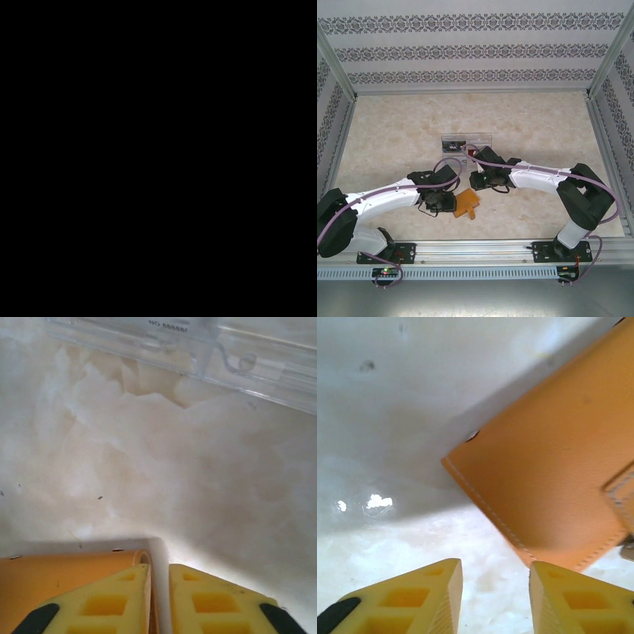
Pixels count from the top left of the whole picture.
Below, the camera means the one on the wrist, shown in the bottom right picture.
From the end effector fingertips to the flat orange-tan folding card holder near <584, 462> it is 5.3 centimetres.
